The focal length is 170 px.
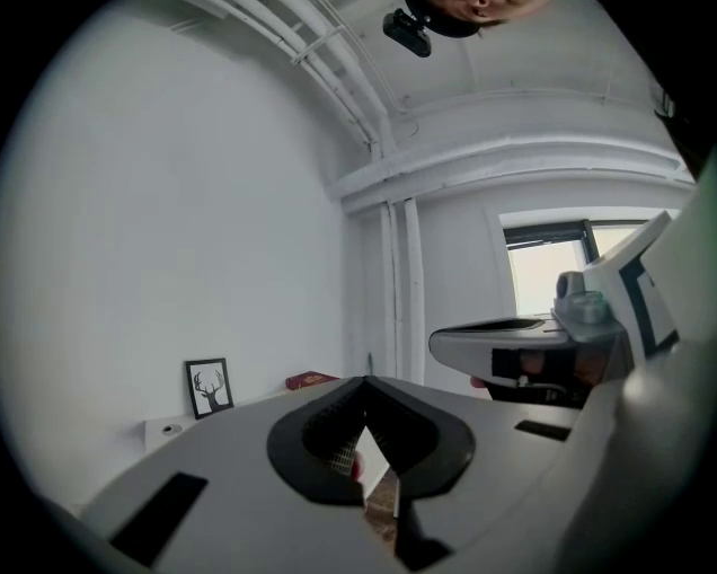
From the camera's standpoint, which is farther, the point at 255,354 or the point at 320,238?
the point at 320,238

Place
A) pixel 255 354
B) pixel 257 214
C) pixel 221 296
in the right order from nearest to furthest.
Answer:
pixel 221 296 < pixel 255 354 < pixel 257 214

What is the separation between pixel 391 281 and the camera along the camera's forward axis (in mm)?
1164

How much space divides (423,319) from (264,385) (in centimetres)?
95.9

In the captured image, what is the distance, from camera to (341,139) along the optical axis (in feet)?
4.702

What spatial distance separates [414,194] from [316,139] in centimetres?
91.6

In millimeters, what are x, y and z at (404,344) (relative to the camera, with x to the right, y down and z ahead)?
(303, 382, 1069)

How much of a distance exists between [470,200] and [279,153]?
1395 mm

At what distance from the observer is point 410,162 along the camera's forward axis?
34.14 inches

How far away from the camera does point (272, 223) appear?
2.589ft

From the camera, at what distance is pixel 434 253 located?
1212 mm

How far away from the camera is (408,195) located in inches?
44.20

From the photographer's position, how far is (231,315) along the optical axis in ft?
1.930

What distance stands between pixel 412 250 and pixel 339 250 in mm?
527

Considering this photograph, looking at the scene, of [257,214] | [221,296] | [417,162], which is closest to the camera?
[221,296]

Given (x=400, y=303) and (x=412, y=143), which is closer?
(x=400, y=303)

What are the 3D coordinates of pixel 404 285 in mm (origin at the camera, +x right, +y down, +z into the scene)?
(314, -8, 1141)

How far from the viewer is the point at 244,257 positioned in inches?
25.84

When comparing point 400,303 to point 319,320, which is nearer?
point 319,320

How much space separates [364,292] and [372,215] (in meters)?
0.719

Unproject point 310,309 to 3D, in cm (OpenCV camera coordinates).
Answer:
(-27.9, 13.1, 96.0)

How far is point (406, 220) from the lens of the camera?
3.854 ft

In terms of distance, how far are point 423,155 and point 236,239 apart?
42.62 inches
